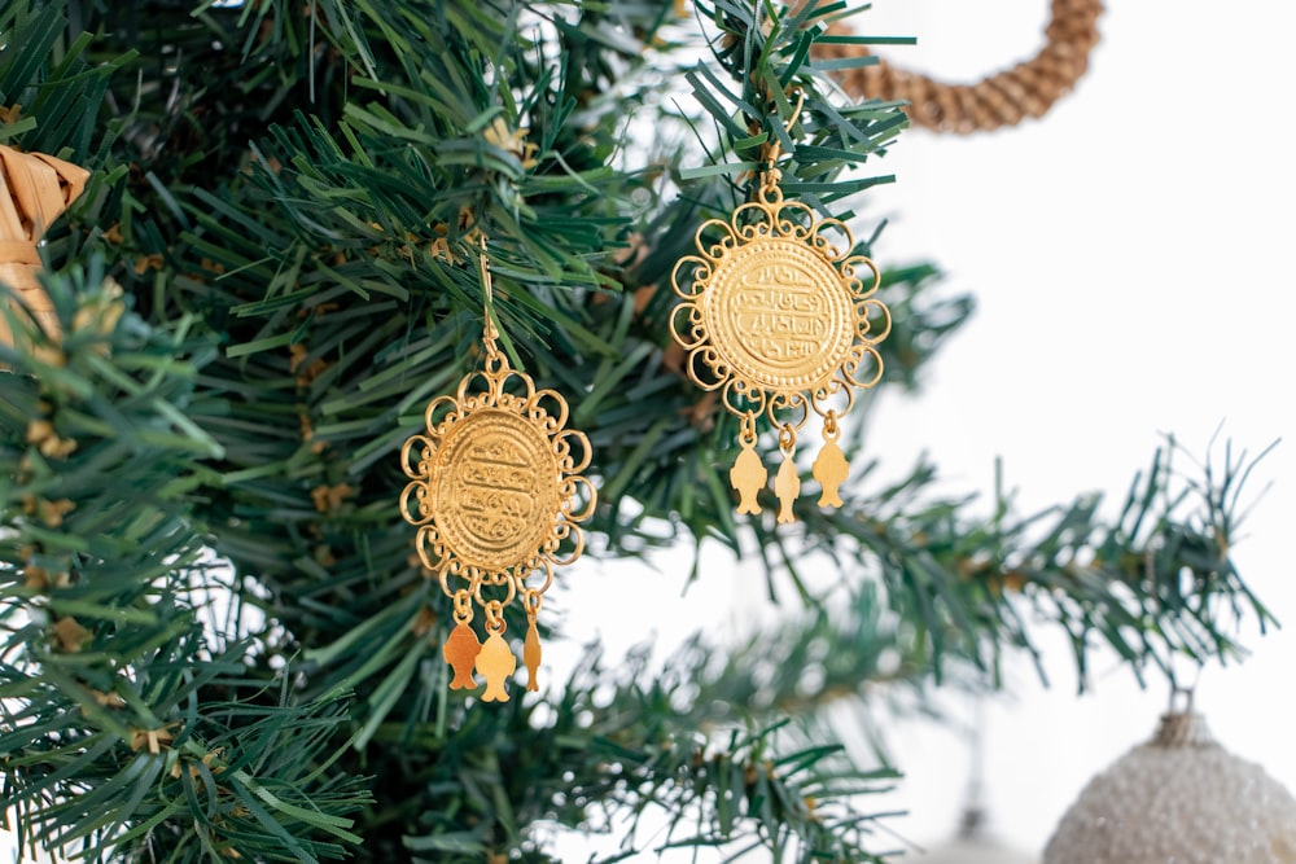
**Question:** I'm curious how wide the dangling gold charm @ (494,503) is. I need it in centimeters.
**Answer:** Roughly 2.6 cm

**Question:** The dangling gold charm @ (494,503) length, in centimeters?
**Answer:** Roughly 6.3 cm

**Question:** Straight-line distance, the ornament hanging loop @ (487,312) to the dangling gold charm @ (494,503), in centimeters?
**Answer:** Roughly 3.0 cm

